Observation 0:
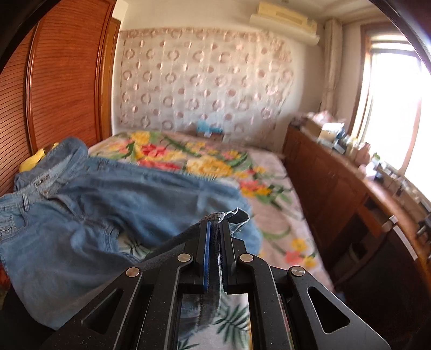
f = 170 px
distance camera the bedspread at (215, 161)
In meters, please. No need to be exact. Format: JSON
{"result_m": 1.1}
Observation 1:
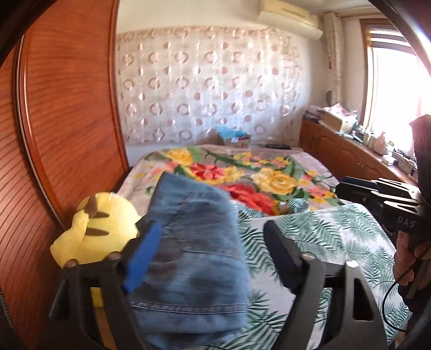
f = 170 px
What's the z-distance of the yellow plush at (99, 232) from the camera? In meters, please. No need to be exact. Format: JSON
{"result_m": 0.4}
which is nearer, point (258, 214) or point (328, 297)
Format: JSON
{"result": "point (328, 297)"}
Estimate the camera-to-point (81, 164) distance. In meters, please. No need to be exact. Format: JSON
{"result_m": 0.6}
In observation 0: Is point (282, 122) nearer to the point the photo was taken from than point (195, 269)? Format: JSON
{"result": false}
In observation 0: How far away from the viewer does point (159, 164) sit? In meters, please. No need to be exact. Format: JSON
{"result_m": 1.0}
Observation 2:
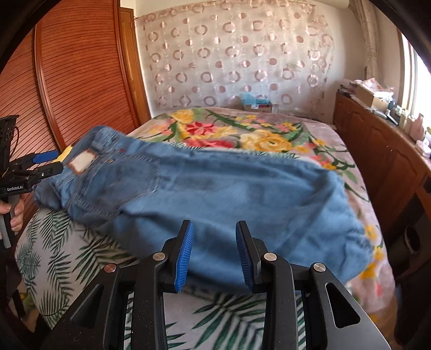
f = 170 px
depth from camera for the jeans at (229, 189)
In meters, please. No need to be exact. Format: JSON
{"result_m": 0.2}
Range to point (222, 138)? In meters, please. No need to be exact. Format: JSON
{"result_m": 1.0}
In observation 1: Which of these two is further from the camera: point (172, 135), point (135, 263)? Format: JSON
{"result": "point (172, 135)"}
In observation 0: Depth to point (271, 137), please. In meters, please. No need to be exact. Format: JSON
{"result_m": 2.0}
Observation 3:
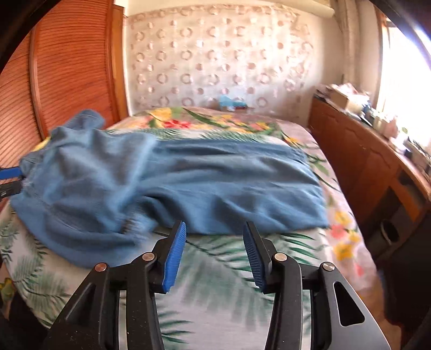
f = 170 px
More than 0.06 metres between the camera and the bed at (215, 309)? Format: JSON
{"result": true}
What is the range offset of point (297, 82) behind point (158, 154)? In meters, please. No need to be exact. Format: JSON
{"result_m": 1.3}
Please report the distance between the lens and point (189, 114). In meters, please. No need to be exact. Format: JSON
{"result_m": 1.3}
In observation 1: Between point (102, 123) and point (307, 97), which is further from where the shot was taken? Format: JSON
{"result": "point (307, 97)"}
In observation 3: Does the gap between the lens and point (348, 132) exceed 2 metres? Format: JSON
{"result": false}
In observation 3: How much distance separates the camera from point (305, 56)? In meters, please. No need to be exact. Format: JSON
{"result_m": 1.3}
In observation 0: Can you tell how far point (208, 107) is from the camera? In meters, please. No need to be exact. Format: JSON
{"result_m": 1.9}
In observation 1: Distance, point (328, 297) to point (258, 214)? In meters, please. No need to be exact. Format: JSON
{"result_m": 0.5}
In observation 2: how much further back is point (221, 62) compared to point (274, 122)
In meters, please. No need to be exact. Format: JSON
{"result_m": 0.4}
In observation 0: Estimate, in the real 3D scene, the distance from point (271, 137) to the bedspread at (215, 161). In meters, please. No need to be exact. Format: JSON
{"result_m": 1.2}
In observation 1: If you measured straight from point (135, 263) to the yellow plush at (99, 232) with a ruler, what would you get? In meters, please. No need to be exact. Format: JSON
{"result_m": 0.4}
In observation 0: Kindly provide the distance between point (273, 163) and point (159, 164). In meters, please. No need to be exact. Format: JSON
{"result_m": 0.8}
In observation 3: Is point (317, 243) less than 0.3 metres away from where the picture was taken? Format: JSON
{"result": true}
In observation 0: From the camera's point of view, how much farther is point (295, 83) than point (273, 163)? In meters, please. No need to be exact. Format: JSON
{"result_m": 0.4}
